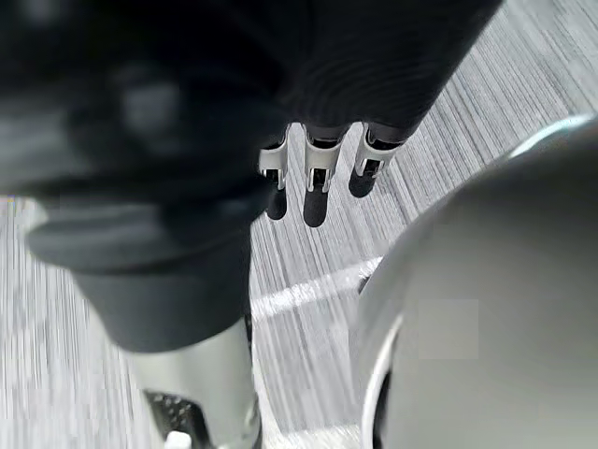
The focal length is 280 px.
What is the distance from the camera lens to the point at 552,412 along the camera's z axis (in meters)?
0.109

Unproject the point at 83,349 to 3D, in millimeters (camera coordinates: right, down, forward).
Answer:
(-611, 334, 828)

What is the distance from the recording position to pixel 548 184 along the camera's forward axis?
13.4 centimetres

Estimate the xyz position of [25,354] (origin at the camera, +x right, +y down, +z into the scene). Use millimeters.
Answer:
(-919, 409, 961)

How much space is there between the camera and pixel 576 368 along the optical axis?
0.341ft

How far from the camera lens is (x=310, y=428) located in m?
0.510

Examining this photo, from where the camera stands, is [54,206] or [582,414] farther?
[582,414]

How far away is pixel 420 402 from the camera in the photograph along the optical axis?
0.538ft

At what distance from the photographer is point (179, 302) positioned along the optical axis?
0.052 m

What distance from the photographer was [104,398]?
2.460 feet

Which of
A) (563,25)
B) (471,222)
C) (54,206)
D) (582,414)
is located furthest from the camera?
(563,25)

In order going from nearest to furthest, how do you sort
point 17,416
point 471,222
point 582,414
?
point 582,414 < point 471,222 < point 17,416

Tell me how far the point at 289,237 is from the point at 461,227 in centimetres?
45.8

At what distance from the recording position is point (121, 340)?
0.053 metres

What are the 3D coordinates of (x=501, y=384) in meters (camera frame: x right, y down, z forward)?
(0.092, 0.065, 0.123)

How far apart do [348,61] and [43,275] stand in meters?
1.328

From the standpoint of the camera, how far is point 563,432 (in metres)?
0.105

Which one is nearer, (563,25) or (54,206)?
(54,206)

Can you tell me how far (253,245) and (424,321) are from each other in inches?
20.10

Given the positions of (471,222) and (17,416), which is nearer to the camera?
(471,222)

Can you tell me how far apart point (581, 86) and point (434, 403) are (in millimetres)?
577

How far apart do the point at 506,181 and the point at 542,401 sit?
107 mm
